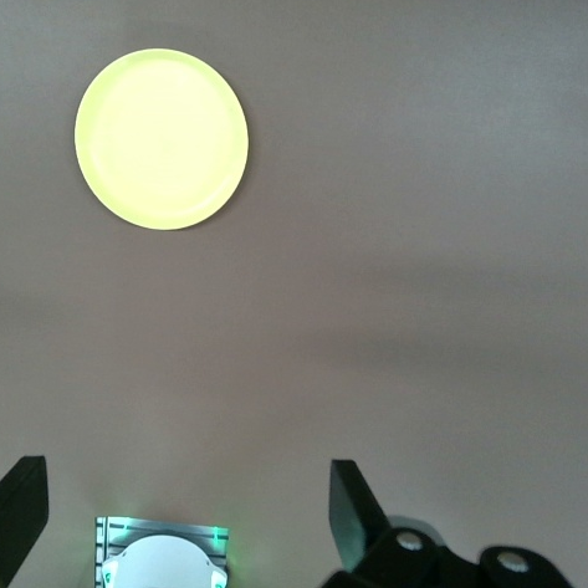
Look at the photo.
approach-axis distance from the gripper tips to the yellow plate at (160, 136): 15.1 in
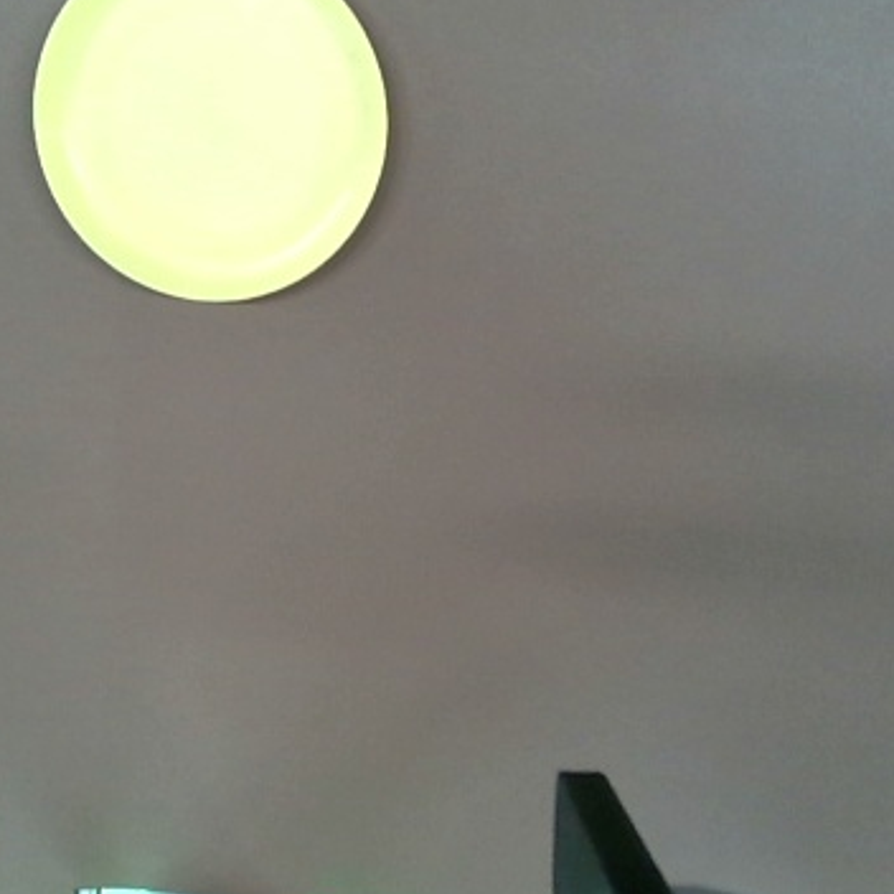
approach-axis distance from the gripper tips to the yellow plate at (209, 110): 15.1 in
